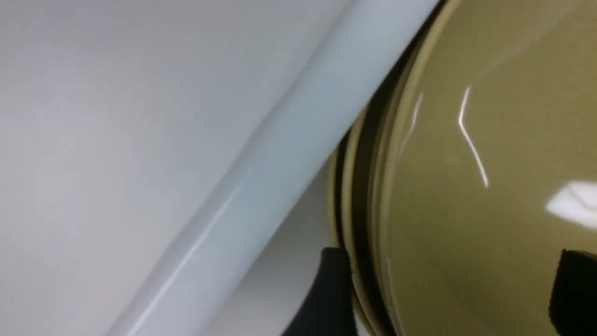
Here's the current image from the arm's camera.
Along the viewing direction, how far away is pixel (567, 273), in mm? 103 mm
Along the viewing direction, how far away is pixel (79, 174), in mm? 234 mm
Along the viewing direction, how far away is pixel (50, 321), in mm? 230 mm
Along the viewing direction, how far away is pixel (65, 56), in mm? 229 mm
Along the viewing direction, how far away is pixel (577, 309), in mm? 96 mm
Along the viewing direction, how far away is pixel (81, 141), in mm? 234 mm
